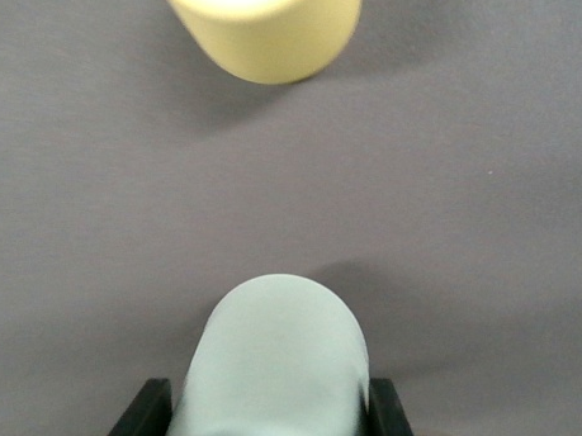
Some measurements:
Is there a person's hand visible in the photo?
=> No, there isn't.
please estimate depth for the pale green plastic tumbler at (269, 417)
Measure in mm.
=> It's about 116 mm away.
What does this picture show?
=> A rounded pale green object sits between dark gripper fingers at the bottom, with a yellow cup-like object at the top, on a plain grey surface.
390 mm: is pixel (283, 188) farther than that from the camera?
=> no
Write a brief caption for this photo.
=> Two pastel objects on grey
